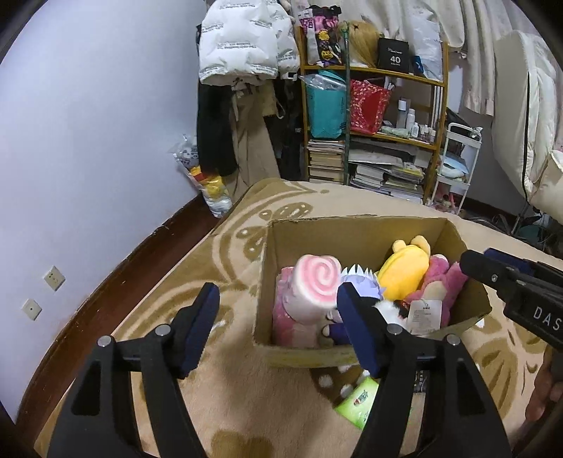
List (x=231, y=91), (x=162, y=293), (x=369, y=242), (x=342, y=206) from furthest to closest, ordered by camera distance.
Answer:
(x=231, y=91), (x=342, y=206), (x=162, y=293), (x=369, y=242)

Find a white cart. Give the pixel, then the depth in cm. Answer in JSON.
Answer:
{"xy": [457, 158], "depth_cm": 79.8}

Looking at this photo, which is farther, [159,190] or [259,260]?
[159,190]

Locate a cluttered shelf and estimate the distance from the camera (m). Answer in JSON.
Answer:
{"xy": [372, 116], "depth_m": 0.823}

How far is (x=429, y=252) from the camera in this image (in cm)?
23.1

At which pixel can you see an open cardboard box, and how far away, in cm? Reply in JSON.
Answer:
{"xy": [355, 231], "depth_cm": 24.7}

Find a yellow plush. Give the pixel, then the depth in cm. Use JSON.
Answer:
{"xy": [404, 269], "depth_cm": 22.5}

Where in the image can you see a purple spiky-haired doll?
[358,283]

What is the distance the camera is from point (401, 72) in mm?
639

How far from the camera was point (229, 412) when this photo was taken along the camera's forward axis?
0.175 meters

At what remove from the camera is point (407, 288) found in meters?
0.225

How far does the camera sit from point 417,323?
0.178 metres

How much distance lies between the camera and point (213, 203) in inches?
44.92

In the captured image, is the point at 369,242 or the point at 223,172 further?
the point at 223,172

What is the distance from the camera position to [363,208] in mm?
448

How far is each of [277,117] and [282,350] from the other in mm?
1097

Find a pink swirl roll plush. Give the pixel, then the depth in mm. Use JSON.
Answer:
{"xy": [316, 282], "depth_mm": 213}

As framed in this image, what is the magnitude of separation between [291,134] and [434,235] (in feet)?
3.234

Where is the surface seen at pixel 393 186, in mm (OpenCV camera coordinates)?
(604, -225, 1006)

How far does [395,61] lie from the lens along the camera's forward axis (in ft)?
2.031

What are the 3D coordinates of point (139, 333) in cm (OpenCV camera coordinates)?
(-21.5, 16.0, 25.8)

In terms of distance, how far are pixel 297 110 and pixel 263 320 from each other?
109.6 cm

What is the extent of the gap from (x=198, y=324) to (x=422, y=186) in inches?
48.00
